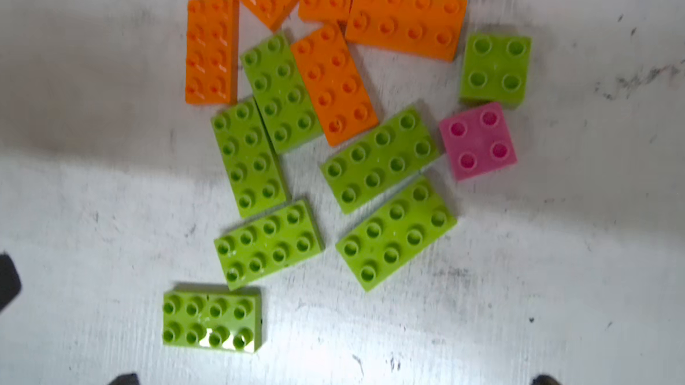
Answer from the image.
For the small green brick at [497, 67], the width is 3.3 cm.
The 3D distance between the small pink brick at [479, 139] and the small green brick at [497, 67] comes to 3.7 cm.
